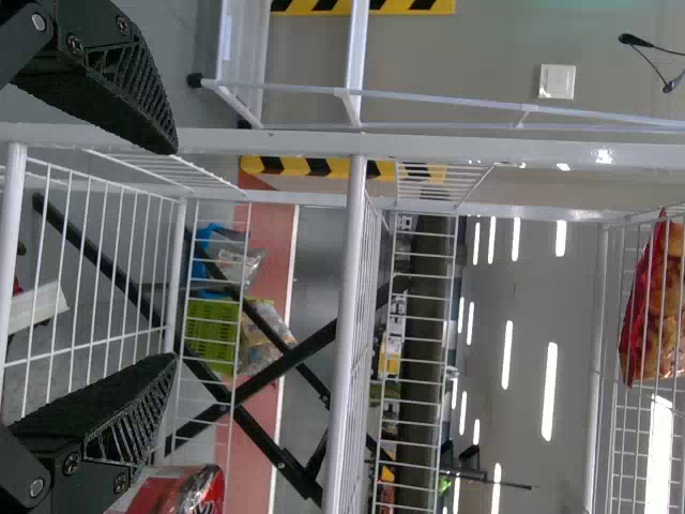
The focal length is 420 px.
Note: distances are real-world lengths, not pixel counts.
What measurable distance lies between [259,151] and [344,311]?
0.127m

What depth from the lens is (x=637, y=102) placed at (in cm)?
143.5

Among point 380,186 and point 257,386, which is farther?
point 380,186

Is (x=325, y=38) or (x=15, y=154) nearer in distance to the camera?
(x=15, y=154)

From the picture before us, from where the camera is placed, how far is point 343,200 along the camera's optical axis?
534 mm

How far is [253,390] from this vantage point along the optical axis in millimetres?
700

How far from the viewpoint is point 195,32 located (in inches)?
50.63

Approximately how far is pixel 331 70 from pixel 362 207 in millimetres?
1508

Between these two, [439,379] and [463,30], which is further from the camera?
[463,30]

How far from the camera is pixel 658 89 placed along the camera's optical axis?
1.430 metres

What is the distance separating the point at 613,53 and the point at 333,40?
1008 millimetres

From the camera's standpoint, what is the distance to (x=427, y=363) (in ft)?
1.666

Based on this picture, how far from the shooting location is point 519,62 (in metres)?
1.498

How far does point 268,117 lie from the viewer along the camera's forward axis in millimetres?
1635

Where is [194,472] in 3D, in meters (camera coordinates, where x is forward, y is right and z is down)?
(0.438, -0.155, 0.231)

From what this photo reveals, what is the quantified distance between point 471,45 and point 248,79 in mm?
828

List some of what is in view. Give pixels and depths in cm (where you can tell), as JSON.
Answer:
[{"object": "top shelf", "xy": [632, 428]}, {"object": "red snack bag", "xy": [653, 312], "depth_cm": 40.5}]

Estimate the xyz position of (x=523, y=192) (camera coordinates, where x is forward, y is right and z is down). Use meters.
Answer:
(1.684, 0.732, -0.244)
